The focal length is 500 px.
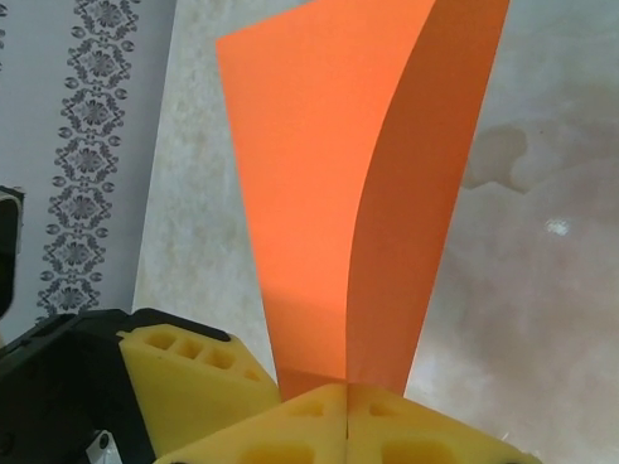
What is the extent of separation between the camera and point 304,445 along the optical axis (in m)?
0.071

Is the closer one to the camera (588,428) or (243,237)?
(588,428)

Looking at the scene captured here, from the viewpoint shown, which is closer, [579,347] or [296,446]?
[296,446]

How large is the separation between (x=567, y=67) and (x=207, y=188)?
1.144 feet

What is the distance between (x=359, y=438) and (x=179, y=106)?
535 mm

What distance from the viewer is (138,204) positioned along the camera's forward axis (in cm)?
66.1

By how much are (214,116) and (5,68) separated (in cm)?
28.0

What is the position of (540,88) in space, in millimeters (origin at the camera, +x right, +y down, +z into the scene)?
(88, -55, 182)

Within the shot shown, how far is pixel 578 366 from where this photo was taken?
0.163 meters

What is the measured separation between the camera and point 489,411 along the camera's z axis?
0.191 meters

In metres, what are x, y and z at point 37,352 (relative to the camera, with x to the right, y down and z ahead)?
(-0.083, 0.037, 0.158)

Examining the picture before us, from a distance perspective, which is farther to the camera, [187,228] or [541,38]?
[187,228]

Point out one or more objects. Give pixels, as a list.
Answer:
- paper [348,167]

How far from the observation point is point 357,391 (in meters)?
0.086

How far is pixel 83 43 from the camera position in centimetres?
59.9

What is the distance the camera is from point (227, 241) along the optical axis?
1.369 ft

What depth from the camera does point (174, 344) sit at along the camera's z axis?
0.569ft

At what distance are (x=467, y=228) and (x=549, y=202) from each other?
0.127 ft
